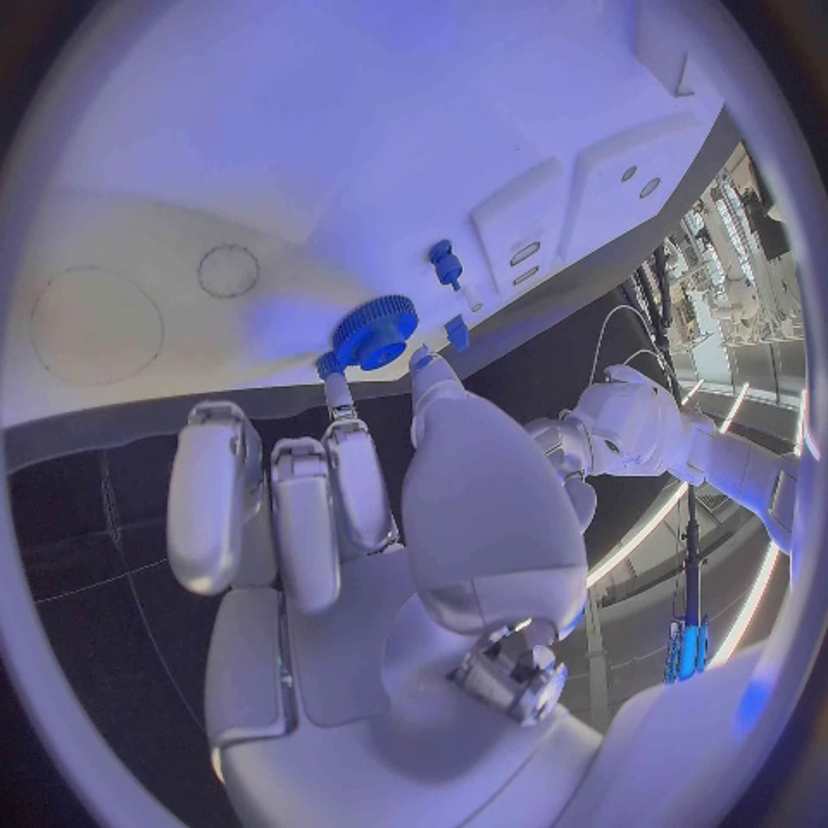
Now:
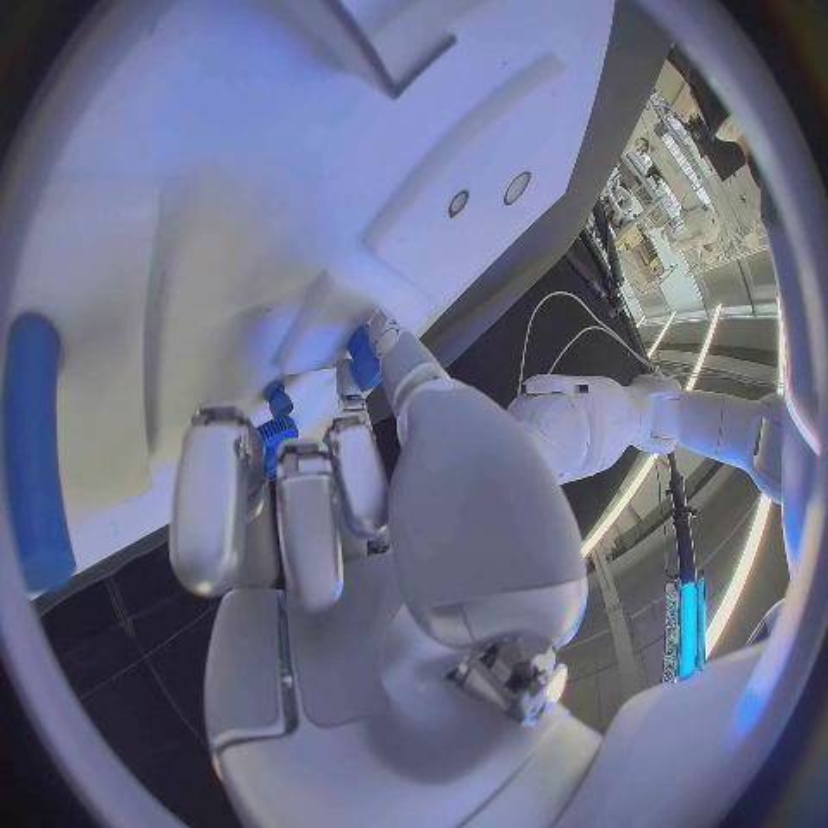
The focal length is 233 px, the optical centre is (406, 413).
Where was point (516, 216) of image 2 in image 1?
[633, 213]
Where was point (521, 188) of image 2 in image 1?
[649, 190]
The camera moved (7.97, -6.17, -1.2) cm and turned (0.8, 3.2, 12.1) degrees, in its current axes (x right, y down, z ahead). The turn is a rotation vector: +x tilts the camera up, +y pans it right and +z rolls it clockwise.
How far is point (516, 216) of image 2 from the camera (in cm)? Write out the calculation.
In image 1: (633, 213)
Lens distortion: too large to triangulate
Depth by eye ≈ 14.5 cm
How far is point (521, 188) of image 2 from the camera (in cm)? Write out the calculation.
In image 1: (649, 190)
Lens distortion: too large to triangulate
Depth by eye ≈ 11.2 cm
